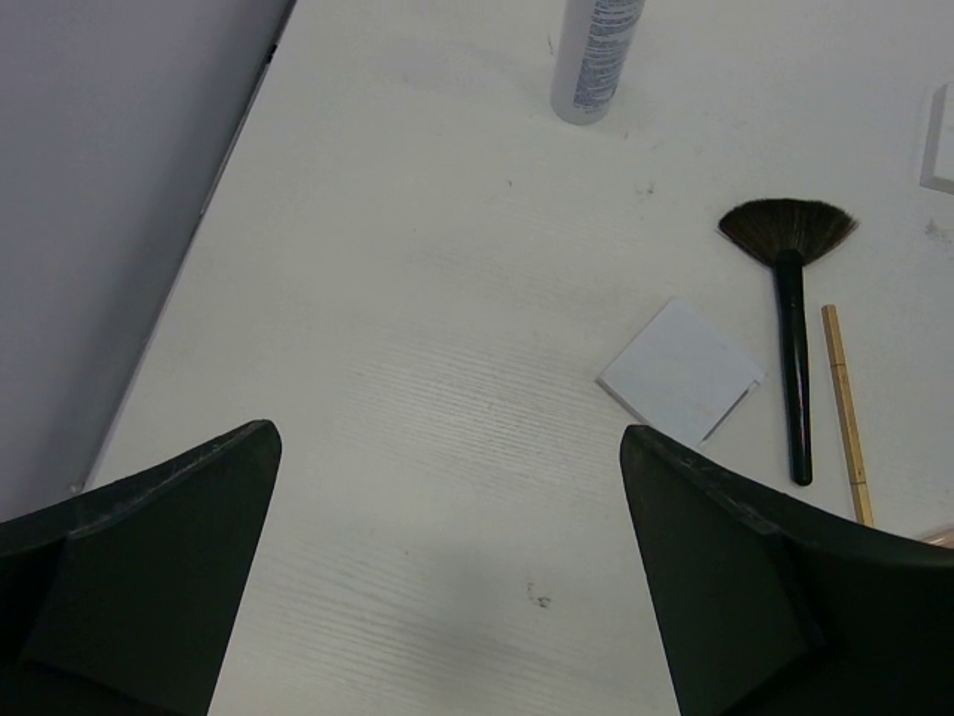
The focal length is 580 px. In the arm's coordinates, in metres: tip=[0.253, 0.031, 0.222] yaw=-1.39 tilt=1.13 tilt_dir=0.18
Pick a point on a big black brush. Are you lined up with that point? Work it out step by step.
Big black brush: at (786, 234)
Where the gripper would land if lowered vertically: (461, 482)
Gap right in the image ≈ 0.209 m
Gap up in the image ≈ 0.158 m
Image right, in the arm's axes = (cos(yaw), sin(yaw)) = (cos(-1.39), sin(-1.39)) = (0.180, -0.984)
Image up, in the arm's axes = (-sin(yaw), cos(yaw)) = (0.984, 0.180)
Move = gap right × image right + gap up × image up = 0.209 × (0.180, -0.984) + 0.158 × (0.984, 0.180) = (0.193, -0.177) m
Target = tip + move = (0.253, 0.031) + (0.193, -0.177) = (0.446, -0.146) m
Distance to move = √(0.193² + (-0.177)²) = 0.262 m
Lined up (within 0.02 m)? 0.262 ≥ 0.02, so no
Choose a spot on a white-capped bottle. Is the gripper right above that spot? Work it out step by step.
White-capped bottle: at (598, 26)
Where the gripper would land if lowered vertically: (461, 482)
Gap right in the image ≈ 0.074 m
Gap up in the image ≈ 0.243 m
Image right, in the arm's axes = (cos(yaw), sin(yaw)) = (cos(-1.39), sin(-1.39)) = (0.180, -0.984)
Image up, in the arm's axes = (-sin(yaw), cos(yaw)) = (0.984, 0.180)
Move = gap right × image right + gap up × image up = 0.074 × (0.180, -0.984) + 0.243 × (0.984, 0.180) = (0.252, -0.029) m
Target = tip + move = (0.253, 0.031) + (0.252, -0.029) = (0.505, 0.002) m
Distance to move = √(0.252² + (-0.029)²) = 0.254 m
Lined up (within 0.02 m)? 0.254 ≥ 0.02, so no
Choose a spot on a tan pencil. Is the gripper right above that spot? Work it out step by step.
Tan pencil: at (829, 313)
Where the gripper would land if lowered vertically: (461, 482)
Gap right in the image ≈ 0.233 m
Gap up in the image ≈ 0.107 m
Image right, in the arm's axes = (cos(yaw), sin(yaw)) = (cos(-1.39), sin(-1.39)) = (0.180, -0.984)
Image up, in the arm's axes = (-sin(yaw), cos(yaw)) = (0.984, 0.180)
Move = gap right × image right + gap up × image up = 0.233 × (0.180, -0.984) + 0.107 × (0.984, 0.180) = (0.147, -0.210) m
Target = tip + move = (0.253, 0.031) + (0.147, -0.210) = (0.400, -0.179) m
Distance to move = √(0.147² + (-0.210)²) = 0.256 m
Lined up (within 0.02 m)? 0.256 ≥ 0.02, so no
